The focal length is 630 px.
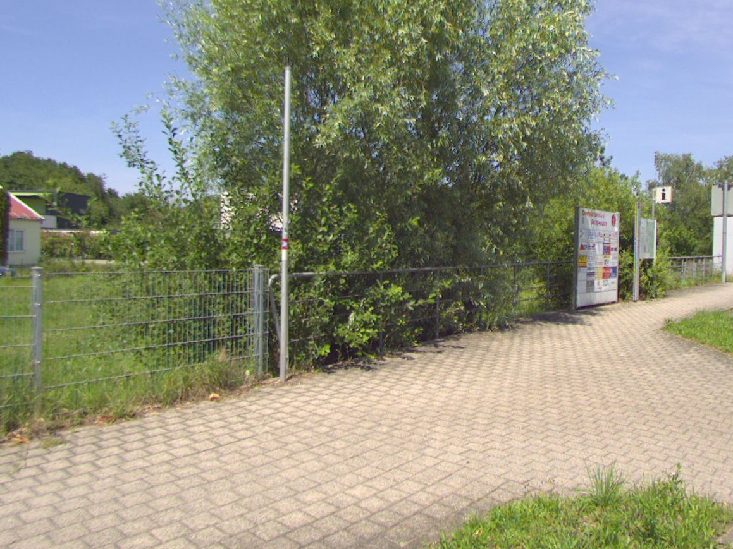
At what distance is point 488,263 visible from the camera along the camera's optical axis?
1052cm

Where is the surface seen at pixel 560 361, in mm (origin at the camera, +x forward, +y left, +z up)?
(7571, -2375, -1028)

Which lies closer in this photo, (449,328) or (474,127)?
(474,127)

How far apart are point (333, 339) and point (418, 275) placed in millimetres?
1877

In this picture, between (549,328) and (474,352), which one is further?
(549,328)

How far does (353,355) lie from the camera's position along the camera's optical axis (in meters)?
7.16

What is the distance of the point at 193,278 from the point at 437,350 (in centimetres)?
307

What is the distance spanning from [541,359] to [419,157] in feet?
9.61

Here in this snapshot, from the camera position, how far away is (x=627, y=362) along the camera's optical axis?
7.66 metres

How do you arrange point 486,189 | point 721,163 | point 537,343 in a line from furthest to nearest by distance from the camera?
point 721,163 → point 486,189 → point 537,343

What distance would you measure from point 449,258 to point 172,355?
16.4 feet

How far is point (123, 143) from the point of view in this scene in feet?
27.0

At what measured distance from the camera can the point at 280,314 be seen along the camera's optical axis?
6308 millimetres

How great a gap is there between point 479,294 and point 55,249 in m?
55.4

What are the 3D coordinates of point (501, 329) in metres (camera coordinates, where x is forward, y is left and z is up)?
(9.93, -2.17, -0.84)

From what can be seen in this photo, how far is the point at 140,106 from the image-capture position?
7.62 meters

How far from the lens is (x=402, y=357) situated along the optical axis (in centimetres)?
742

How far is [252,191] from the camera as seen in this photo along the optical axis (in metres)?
7.26

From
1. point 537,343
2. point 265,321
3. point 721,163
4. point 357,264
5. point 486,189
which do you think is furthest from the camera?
point 721,163

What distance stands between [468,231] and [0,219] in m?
43.6

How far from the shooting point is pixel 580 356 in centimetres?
792

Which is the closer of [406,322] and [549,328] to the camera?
[406,322]

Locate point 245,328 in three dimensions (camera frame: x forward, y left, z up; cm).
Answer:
(679, 128, -55)
